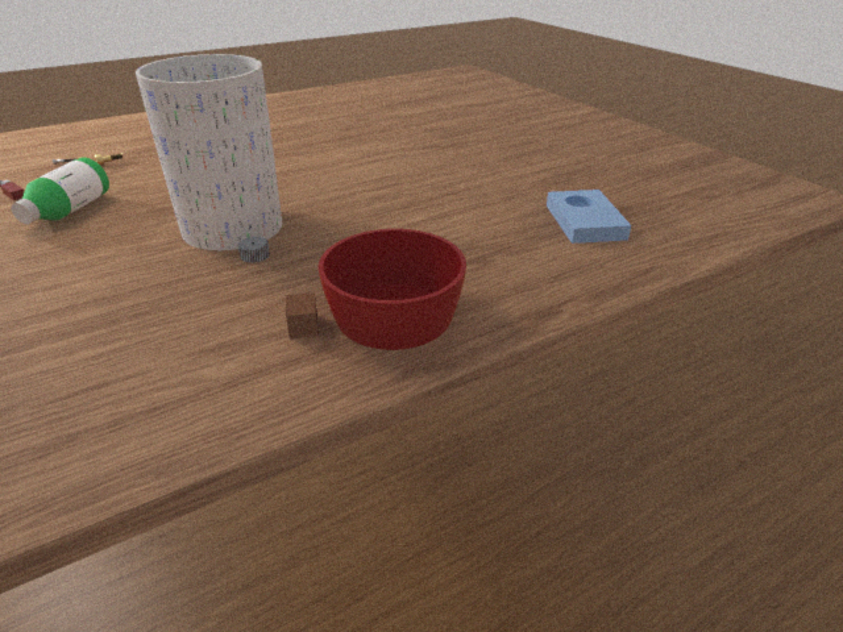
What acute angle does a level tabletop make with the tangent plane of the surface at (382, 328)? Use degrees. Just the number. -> 78
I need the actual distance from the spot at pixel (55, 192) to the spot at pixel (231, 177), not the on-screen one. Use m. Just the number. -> 0.274
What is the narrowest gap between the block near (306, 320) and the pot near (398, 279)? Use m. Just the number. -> 0.012
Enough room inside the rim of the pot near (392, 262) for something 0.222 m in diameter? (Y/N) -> N
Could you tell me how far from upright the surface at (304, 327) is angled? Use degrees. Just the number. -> 0
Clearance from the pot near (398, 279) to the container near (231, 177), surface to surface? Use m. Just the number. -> 0.164
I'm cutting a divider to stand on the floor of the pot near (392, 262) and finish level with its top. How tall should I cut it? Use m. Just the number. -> 0.062
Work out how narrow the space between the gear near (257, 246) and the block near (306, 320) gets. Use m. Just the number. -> 0.131
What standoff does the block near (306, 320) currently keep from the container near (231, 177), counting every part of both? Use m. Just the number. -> 0.175
